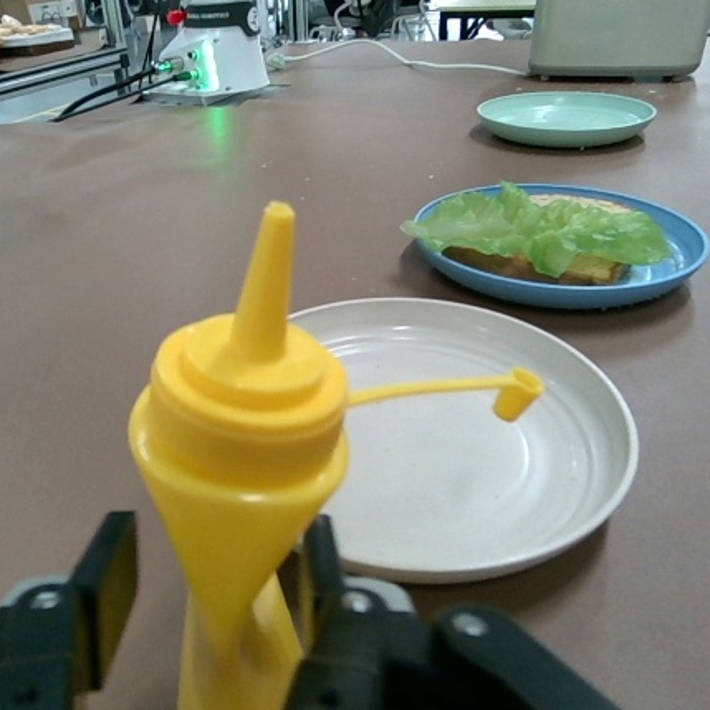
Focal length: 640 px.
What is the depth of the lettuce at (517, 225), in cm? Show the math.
Physical size ≈ 15.1 cm
Edges: (437, 208), (665, 258)
Apparent size = √((665 − 437)² + (258 − 208)²) = 233 px
Distance = focal length × physical size ÷ apparent size = 640 × 15.1 ÷ 233 = 41.5 cm
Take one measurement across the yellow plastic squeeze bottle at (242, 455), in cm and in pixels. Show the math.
Physical size ≈ 4.2 cm
Edges: (134, 455), (346, 455)
Apparent size = 346 − 134 = 212 px
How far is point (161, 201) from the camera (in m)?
0.66
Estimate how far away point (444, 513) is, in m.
0.27
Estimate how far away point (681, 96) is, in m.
0.91
